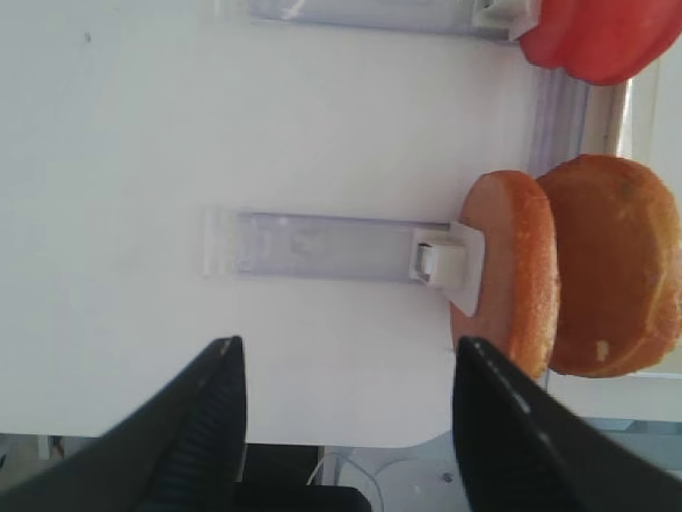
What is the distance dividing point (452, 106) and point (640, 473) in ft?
0.80

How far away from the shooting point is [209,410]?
95mm

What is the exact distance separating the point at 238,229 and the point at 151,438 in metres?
0.22

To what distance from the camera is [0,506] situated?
6.3 centimetres

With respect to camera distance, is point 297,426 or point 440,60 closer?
point 440,60

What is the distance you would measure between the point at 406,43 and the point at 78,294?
0.21m

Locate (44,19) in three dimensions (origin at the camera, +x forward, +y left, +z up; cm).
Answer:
(27.2, 14.3, 11.4)

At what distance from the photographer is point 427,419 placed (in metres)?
0.32

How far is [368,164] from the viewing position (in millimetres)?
293

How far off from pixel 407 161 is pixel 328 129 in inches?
1.75

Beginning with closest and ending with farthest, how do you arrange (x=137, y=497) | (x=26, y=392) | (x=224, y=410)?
(x=137, y=497) → (x=224, y=410) → (x=26, y=392)

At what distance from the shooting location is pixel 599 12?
23.6 centimetres

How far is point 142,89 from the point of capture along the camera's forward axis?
0.919 feet

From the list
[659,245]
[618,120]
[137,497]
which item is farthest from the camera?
[618,120]

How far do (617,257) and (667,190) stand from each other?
0.104 feet

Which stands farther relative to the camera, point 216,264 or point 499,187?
point 216,264

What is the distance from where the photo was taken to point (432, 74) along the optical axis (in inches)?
11.30

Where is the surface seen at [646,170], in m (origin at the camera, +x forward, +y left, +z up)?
(0.229, -0.123, 0.035)

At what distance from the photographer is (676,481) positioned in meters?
0.07

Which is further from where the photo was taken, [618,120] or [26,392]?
[26,392]

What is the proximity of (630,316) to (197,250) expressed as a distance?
0.20 metres

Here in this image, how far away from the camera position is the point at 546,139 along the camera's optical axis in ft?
0.97

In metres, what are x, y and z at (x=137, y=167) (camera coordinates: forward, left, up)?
(0.287, 0.103, 0.045)
